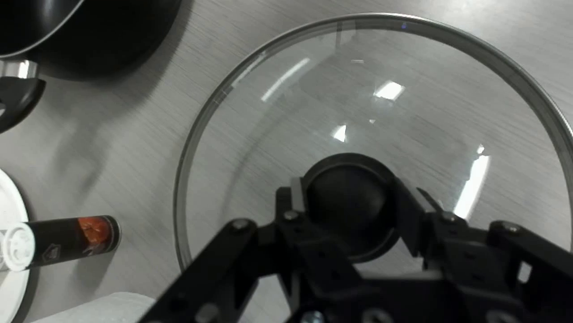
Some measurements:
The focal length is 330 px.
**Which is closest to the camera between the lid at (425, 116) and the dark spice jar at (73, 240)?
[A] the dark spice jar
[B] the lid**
[B] the lid

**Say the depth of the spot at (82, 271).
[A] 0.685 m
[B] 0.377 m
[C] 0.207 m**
[B] 0.377 m

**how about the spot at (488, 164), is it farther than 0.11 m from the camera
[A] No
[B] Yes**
[B] Yes

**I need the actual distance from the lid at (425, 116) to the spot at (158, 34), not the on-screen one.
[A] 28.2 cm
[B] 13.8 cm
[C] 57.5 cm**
[A] 28.2 cm

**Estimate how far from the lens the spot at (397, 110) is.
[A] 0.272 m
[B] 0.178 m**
[A] 0.272 m

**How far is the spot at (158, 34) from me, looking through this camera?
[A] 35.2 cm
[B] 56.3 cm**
[A] 35.2 cm

